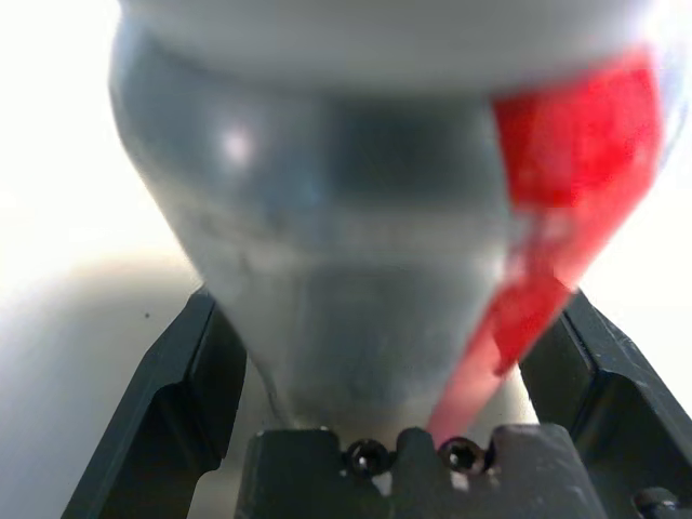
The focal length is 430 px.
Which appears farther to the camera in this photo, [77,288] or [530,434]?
[77,288]

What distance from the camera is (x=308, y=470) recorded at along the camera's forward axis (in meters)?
0.062

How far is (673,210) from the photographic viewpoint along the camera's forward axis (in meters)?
0.174

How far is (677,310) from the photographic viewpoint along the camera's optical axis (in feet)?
0.476

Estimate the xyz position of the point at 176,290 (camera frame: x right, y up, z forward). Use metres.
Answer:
(-0.056, -0.009, 0.141)

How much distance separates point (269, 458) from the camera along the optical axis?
0.207 feet

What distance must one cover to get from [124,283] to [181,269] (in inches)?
0.74

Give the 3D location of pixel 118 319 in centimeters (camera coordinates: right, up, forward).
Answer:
(-7.2, -1.8, 13.5)

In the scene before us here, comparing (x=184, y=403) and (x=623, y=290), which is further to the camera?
(x=623, y=290)

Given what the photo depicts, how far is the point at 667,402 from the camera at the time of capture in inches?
2.76

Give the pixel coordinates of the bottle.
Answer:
(368, 216)

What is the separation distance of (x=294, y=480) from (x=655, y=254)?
0.162 meters

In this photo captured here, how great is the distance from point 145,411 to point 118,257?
0.308 ft

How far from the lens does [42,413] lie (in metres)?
0.117

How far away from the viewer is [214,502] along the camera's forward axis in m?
0.107

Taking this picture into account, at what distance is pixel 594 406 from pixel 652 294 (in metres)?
0.096

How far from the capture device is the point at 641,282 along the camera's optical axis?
0.498 ft
